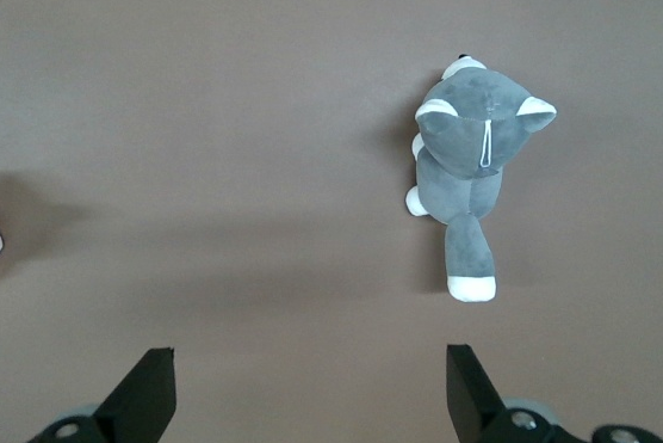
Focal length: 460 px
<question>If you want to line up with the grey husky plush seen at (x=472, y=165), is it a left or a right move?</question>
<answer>right</answer>
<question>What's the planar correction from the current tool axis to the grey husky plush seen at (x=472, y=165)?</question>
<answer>It's 15.0 centimetres to the right and 4.3 centimetres up.</answer>
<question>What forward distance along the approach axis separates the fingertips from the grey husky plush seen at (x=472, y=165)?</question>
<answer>I'd say 32.0 centimetres.</answer>
